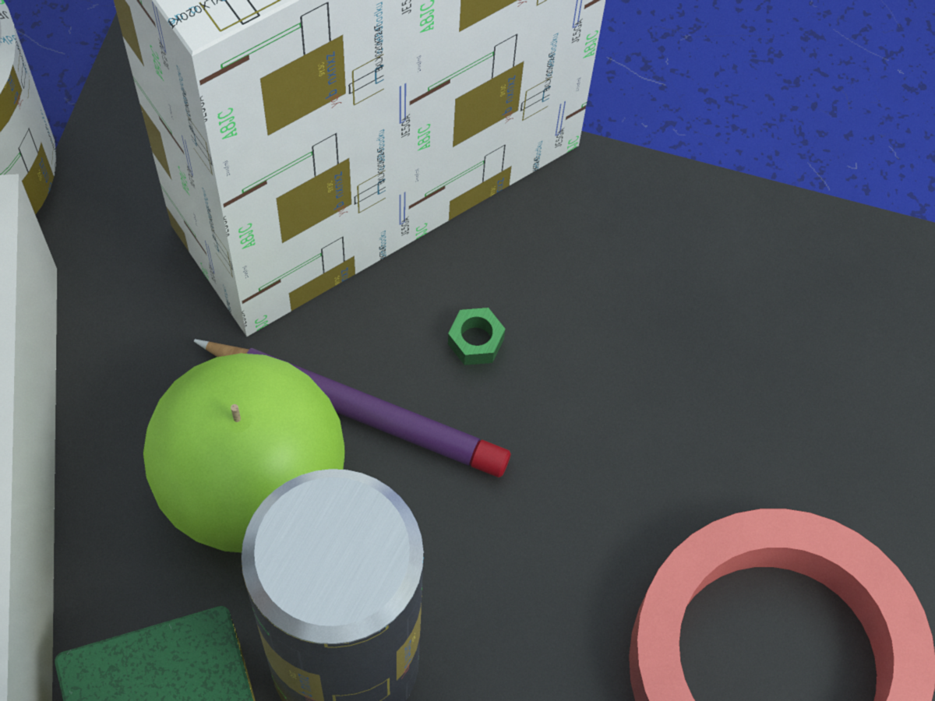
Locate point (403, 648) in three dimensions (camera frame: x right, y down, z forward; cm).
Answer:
(-2.0, 9.3, 53.5)

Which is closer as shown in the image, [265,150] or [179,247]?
[265,150]

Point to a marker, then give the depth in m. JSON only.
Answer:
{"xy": [396, 420], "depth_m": 0.645}

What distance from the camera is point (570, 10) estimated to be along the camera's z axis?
0.607m

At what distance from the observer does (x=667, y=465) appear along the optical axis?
65.4 cm

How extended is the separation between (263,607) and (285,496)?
33 mm

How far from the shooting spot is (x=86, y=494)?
2.100 feet

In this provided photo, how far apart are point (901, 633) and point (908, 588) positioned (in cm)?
1.7

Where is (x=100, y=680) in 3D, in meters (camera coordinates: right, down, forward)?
(-0.122, 0.110, 0.571)

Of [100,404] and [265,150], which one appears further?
[100,404]

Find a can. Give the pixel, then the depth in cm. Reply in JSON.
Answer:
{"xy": [336, 588], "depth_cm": 49.1}

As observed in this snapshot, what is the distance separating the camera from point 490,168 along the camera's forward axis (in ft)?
2.218

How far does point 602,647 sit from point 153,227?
0.245m

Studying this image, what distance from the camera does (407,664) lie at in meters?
0.560

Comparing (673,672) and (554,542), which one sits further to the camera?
(554,542)

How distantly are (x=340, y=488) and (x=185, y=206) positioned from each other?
175mm

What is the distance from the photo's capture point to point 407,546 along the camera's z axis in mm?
497

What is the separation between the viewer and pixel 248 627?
622mm

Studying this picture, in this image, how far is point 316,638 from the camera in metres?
0.488
